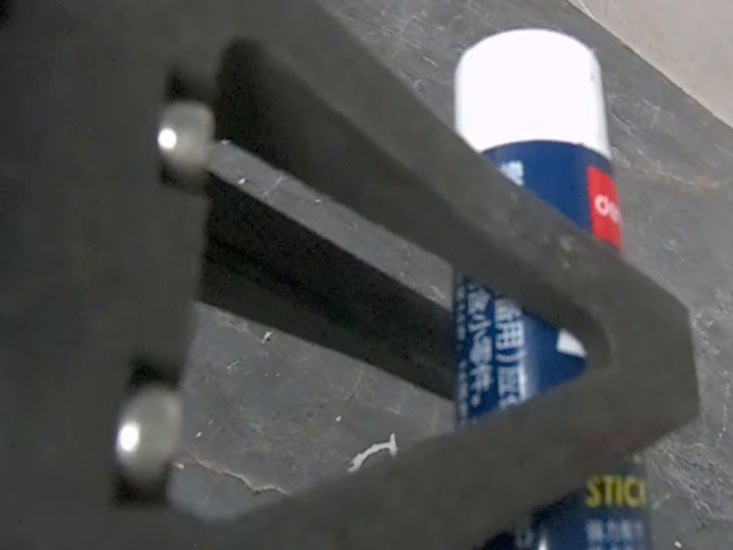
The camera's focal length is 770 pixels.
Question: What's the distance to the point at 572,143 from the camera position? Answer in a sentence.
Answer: The point at 572,143 appears at a camera distance of 10.3 cm.

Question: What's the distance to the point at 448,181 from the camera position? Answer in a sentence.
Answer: The point at 448,181 appears at a camera distance of 7.9 cm.

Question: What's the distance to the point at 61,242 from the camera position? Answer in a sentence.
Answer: The point at 61,242 appears at a camera distance of 5.6 cm.

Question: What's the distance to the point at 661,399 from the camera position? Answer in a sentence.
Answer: The point at 661,399 appears at a camera distance of 8.7 cm.

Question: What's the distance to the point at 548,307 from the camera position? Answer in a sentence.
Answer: The point at 548,307 appears at a camera distance of 8.5 cm.

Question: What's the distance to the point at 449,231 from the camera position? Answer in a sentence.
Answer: The point at 449,231 appears at a camera distance of 8.0 cm.

